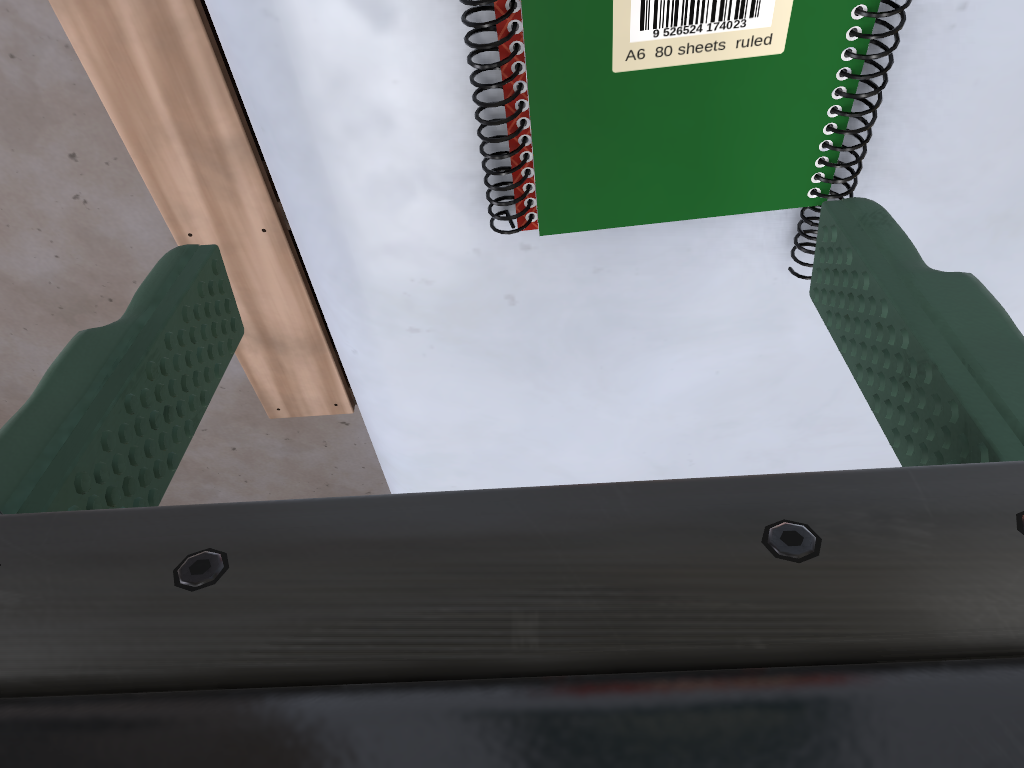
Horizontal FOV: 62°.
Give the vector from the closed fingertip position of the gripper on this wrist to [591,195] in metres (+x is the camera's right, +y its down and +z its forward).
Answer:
(0.025, -0.040, 0.117)

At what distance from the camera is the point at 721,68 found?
9.67 inches

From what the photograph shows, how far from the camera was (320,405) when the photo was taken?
1.447m

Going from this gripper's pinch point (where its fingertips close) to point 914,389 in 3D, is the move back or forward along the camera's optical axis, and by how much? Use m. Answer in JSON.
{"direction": "back", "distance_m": 0.044}

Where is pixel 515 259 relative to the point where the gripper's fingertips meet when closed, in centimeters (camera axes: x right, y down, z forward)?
(0.0, -2.6, 16.3)

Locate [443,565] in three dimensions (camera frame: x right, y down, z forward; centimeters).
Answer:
(-0.6, 1.5, 7.2)

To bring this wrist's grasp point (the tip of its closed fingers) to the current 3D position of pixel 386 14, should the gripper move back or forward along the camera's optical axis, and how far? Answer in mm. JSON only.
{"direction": "forward", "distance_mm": 85}

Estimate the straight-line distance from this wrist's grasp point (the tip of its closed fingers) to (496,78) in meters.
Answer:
0.125

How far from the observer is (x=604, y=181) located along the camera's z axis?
0.275 metres

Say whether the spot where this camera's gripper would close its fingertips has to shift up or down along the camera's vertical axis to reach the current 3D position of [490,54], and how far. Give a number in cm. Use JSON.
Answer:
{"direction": "up", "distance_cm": 7.8}

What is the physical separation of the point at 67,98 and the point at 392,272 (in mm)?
1014

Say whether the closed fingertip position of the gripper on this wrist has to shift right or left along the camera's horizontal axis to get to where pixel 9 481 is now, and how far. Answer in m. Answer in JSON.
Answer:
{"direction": "left", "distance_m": 0.063}

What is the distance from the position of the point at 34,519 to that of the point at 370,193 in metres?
0.232

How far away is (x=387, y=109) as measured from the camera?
0.892ft

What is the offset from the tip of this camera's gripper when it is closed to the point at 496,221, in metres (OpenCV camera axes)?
(-0.007, -0.037, 0.148)

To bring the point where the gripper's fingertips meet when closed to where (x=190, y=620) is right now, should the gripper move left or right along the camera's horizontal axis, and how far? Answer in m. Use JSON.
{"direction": "left", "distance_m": 0.027}

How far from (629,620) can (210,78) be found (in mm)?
1023

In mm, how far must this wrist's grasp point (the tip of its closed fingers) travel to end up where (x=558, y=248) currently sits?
162

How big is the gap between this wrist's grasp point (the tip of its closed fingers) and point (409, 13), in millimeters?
124

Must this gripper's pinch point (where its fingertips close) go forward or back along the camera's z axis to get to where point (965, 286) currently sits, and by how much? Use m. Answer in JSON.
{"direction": "back", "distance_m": 0.038}
